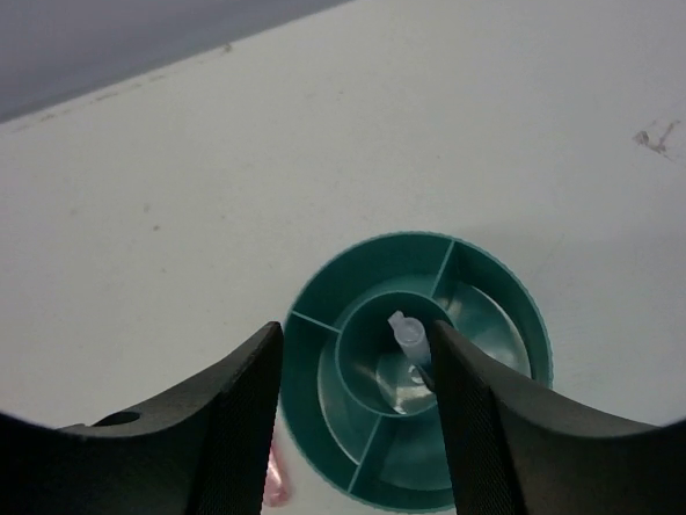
How far from the camera would you say the spot at pixel (137, 75) is? Round it.
Answer: 54 cm
Let me know the depth of the spot at pixel (180, 369). Round it.
Answer: 38 cm
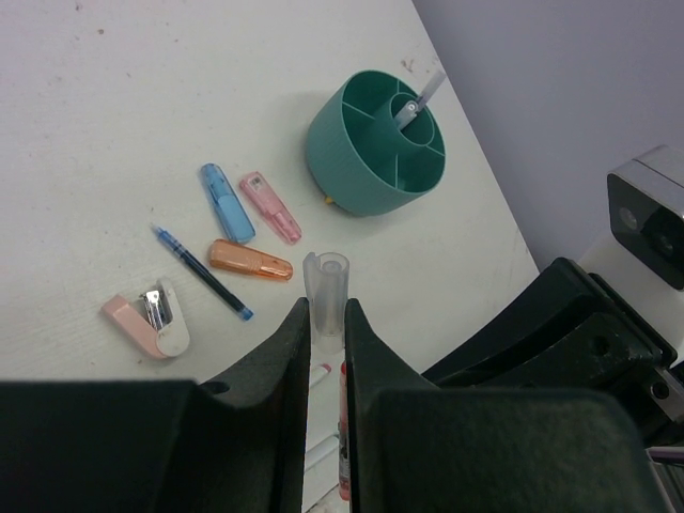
How far from the camera would you say the spot at pixel (415, 251) is? Round it.
Answer: 55 cm
Let me know the depth of the spot at pixel (651, 82). Round it.
Answer: 57 cm
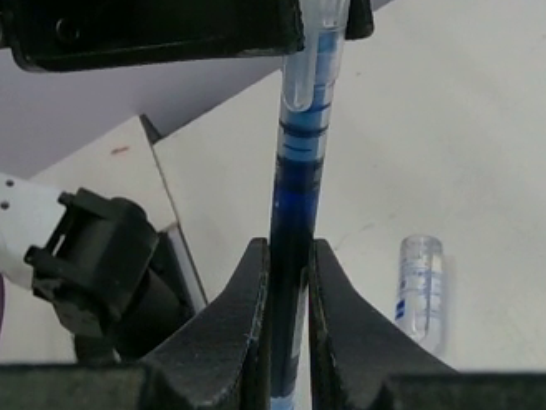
How far from the camera would you say the spot at pixel (513, 128) is? Round it.
Answer: 54 cm
Let me know the depth of the spot at pixel (297, 244). Round it.
Answer: 13 cm
